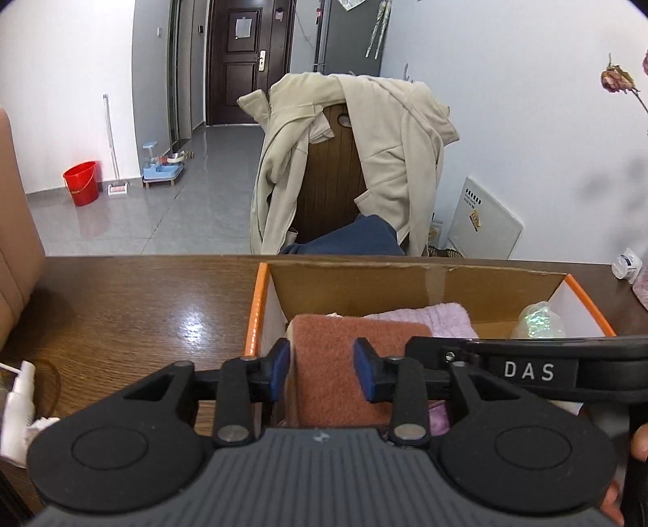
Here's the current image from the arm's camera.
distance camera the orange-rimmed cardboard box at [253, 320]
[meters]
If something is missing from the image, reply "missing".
0.172m
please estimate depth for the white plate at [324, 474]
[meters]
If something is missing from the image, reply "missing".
missing
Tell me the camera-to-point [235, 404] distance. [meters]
0.072m
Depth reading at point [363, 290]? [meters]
0.242m
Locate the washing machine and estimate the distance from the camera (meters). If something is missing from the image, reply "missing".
missing
